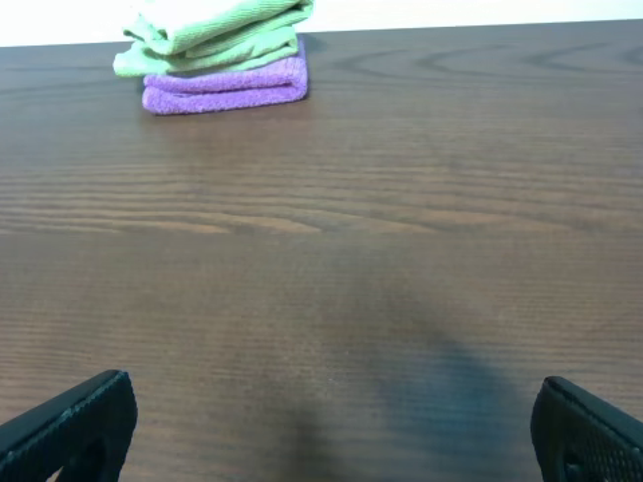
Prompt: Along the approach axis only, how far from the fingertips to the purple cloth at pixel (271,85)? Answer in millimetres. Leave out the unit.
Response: 356

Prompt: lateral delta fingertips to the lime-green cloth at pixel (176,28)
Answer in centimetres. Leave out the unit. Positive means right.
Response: -12.8

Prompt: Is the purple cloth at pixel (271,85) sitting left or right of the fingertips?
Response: left

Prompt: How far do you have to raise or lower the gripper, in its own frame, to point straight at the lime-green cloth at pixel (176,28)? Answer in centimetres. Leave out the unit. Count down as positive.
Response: -7.3

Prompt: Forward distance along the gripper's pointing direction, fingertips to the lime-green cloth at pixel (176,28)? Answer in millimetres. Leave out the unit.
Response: 329

